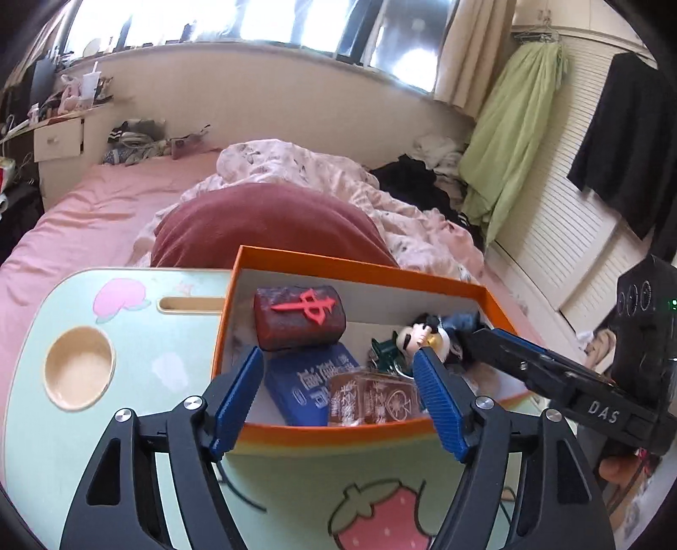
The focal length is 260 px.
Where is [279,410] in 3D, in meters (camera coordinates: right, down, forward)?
(-0.035, 0.077, 0.141)

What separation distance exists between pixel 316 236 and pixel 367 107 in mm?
1152

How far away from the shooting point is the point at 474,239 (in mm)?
1001

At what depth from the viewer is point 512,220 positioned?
95.5cm

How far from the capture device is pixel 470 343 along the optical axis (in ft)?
0.599

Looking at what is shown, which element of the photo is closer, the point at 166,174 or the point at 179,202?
the point at 179,202

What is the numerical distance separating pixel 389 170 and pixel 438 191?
0.245m

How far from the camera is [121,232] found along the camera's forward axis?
502 millimetres

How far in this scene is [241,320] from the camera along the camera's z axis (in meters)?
0.174

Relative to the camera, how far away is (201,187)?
22.30 inches

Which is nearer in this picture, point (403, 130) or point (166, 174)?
point (166, 174)

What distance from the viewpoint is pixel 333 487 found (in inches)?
4.96

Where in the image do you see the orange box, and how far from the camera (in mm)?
[364,271], 203 mm

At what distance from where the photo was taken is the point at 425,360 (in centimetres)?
10.2

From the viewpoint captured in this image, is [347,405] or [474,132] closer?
[347,405]

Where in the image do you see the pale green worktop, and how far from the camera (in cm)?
[140,339], 15.9 cm

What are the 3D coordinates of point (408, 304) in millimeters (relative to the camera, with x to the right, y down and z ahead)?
(64, 19, 227)

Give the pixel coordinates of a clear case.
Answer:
(372, 400)

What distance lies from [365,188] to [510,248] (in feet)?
2.431

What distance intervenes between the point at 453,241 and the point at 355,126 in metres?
0.842
